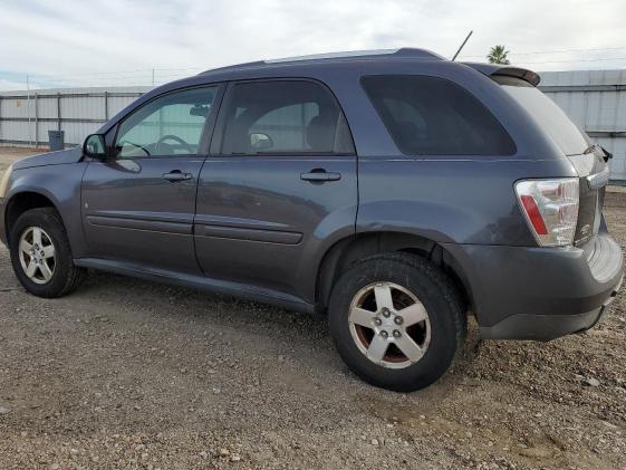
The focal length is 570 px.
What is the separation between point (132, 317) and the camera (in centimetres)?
414

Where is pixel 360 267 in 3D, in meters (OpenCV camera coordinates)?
(0.25, 0.17, 3.03)

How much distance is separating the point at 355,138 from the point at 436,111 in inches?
17.9

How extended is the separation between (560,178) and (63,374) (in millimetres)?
2780

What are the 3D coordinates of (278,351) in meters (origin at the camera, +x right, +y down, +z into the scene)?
(-0.22, 0.73, 3.59)

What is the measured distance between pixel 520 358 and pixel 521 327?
83 centimetres

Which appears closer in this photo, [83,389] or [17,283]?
[83,389]

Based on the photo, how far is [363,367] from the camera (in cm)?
308

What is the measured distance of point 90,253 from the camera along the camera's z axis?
14.1 ft

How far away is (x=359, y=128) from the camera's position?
3.11 meters

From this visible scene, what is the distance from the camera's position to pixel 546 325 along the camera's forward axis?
2.72m

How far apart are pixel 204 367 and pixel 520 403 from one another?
1736 mm

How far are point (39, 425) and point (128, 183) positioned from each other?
1810 mm

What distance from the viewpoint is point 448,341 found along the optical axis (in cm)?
282

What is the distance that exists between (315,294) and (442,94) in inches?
51.1

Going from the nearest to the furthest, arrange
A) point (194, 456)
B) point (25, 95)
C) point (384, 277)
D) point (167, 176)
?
point (194, 456) < point (384, 277) < point (167, 176) < point (25, 95)

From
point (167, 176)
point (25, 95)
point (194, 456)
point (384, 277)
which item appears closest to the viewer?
point (194, 456)

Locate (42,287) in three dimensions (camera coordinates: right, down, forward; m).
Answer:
(-2.11, 0.41, 4.48)

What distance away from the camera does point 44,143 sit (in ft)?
93.4

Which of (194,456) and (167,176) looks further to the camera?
(167,176)

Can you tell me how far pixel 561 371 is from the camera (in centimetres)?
332

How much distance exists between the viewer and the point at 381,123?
307 centimetres
